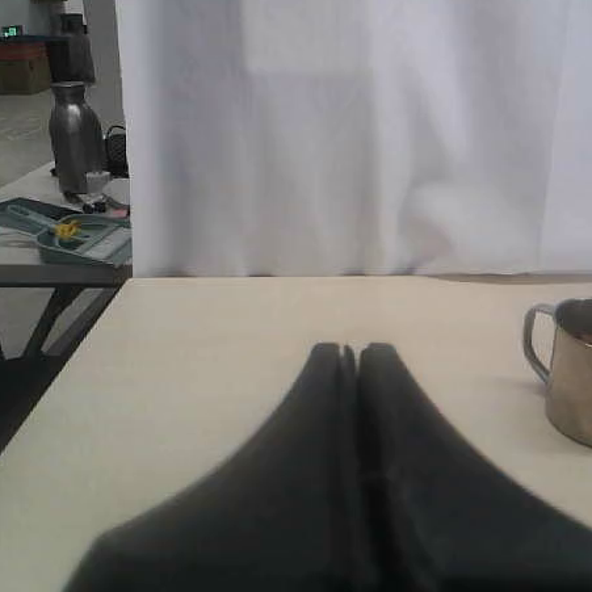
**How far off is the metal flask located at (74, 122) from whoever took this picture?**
1023 mm

